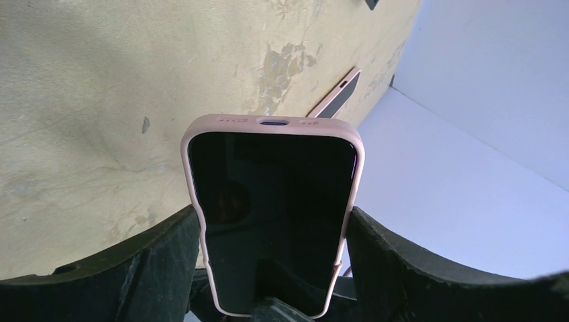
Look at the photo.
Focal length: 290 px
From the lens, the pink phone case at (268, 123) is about 4.4 in away.
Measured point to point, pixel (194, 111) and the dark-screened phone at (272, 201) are 5.8 in apart.
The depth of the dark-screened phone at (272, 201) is 5.1 in.
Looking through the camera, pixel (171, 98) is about 8.4 in away.
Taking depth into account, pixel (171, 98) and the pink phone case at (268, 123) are 5.2 in apart.
